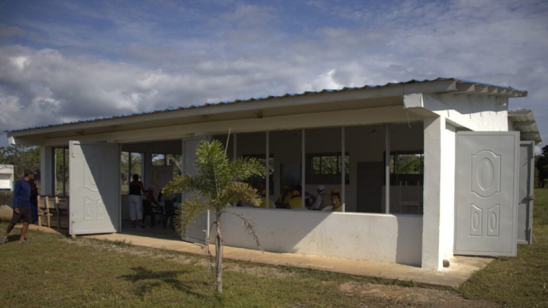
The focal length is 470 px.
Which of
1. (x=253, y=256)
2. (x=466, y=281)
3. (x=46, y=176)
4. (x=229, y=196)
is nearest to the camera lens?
(x=229, y=196)

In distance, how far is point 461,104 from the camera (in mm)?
7930

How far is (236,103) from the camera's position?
26.5 feet

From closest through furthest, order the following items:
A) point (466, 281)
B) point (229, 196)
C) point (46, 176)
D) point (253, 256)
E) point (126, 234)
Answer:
point (229, 196) → point (466, 281) → point (253, 256) → point (126, 234) → point (46, 176)

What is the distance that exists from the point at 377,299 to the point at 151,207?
361 inches

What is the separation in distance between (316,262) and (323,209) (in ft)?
4.65

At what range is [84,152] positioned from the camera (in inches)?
442

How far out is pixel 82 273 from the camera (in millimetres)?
7137

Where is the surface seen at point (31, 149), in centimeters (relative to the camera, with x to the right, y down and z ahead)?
(-1910, -32, 3728)

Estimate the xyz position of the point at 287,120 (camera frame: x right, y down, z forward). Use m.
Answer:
(0.25, -0.61, 8.56)

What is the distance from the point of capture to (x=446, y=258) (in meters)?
7.55

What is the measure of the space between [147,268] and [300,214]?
108 inches

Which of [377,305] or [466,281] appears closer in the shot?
[377,305]

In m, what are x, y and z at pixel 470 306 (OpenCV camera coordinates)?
(2.23, 1.73, 5.37)

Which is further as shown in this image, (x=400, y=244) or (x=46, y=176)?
(x=46, y=176)

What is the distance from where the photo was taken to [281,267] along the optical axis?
7445 mm

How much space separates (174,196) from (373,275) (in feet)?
23.6

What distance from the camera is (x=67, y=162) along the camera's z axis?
31297 mm

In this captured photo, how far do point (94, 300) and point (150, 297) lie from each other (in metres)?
0.66

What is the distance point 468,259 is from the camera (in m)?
7.86

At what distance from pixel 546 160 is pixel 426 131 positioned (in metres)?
33.7

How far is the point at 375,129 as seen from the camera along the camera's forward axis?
36.7ft

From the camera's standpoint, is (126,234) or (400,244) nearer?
(400,244)
